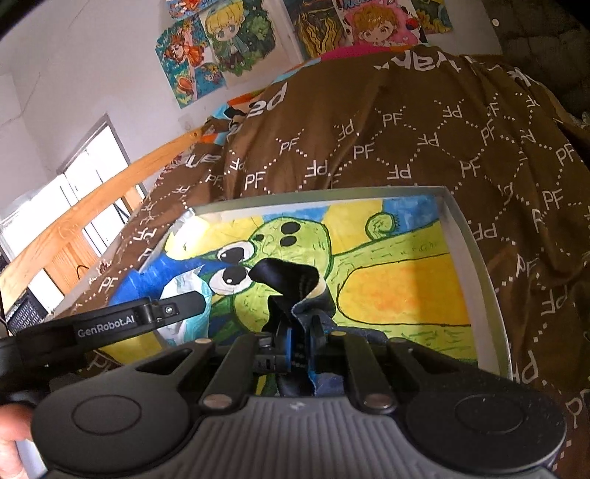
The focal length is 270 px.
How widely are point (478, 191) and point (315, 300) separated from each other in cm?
27.3

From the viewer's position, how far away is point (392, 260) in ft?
0.85

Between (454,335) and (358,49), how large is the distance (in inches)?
22.63

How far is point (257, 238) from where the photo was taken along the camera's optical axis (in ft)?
1.10

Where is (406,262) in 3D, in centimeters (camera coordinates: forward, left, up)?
(25.3, -10.6, -0.7)

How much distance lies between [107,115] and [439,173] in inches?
59.86

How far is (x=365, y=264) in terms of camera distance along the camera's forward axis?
26.5 centimetres

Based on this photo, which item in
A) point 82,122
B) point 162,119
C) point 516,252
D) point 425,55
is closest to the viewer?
point 516,252

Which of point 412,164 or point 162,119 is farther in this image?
point 162,119

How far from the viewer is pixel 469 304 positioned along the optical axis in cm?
19.2

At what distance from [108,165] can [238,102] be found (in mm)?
1076

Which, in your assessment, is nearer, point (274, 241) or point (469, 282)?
point (469, 282)

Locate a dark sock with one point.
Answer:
(295, 283)

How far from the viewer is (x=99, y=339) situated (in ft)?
0.39

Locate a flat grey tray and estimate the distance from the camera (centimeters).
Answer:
[475,265], 19.7 centimeters

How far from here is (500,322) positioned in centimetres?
14.5

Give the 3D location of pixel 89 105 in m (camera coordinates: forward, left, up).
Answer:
(1.008, 1.161, 0.832)

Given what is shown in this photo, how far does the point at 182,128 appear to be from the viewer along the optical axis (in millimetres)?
1011

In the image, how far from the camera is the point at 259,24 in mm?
681
